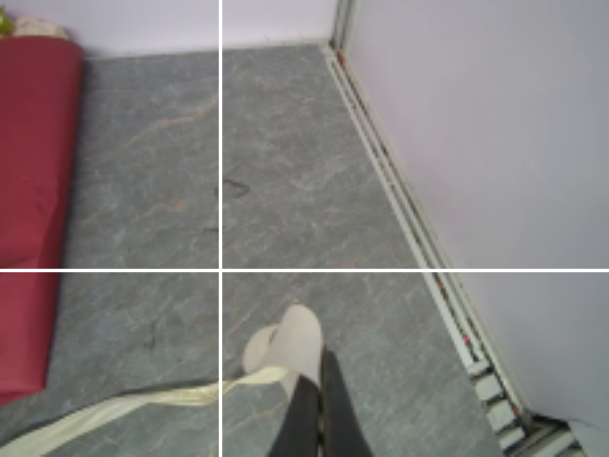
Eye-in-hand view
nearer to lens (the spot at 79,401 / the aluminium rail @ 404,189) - The spot at 79,401
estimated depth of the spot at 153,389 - 28.6cm
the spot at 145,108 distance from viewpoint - 42.5cm
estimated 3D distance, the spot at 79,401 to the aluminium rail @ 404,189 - 49.1cm
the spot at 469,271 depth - 38.5cm
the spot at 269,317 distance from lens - 32.3cm
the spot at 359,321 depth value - 33.1cm
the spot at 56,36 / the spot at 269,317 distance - 52.8cm
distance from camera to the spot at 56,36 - 41.6cm
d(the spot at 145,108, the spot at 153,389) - 38.3cm
